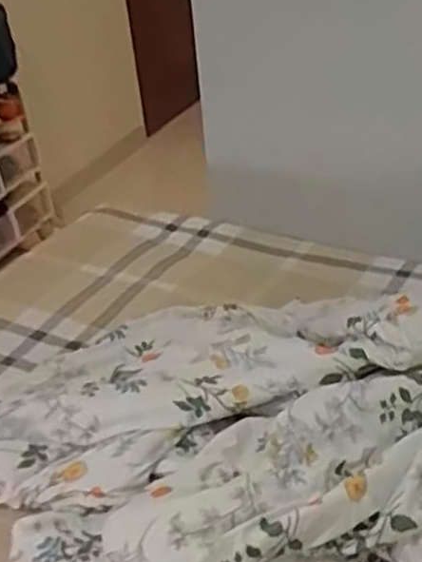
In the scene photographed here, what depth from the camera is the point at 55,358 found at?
1482mm

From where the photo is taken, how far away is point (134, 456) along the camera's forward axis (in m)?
1.130

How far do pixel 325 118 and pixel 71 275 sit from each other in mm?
886

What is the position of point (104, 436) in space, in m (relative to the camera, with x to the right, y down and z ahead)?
(-0.172, 0.249, 1.200)

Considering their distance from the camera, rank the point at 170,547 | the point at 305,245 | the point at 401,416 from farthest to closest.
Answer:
the point at 305,245
the point at 401,416
the point at 170,547

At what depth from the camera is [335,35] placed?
197.7cm

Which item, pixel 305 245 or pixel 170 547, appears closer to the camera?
pixel 170 547

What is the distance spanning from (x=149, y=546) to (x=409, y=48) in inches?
56.11

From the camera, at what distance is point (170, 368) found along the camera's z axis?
128.8 cm

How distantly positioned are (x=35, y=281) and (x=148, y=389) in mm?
613

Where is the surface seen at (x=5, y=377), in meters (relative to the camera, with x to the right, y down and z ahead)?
(-0.397, 0.191, 1.477)

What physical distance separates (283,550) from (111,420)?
39.6 cm

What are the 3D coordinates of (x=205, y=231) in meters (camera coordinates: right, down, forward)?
(-0.010, -0.115, 1.883)

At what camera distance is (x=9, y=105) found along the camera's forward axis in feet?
8.253

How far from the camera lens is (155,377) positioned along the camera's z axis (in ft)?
4.108

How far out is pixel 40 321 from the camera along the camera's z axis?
5.587 feet

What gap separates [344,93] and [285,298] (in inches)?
28.07

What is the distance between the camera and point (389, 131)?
2.111m

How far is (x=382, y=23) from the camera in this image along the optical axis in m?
1.855

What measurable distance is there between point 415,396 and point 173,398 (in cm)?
38.3

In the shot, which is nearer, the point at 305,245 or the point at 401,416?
the point at 401,416

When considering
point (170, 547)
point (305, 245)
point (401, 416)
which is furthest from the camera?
point (305, 245)
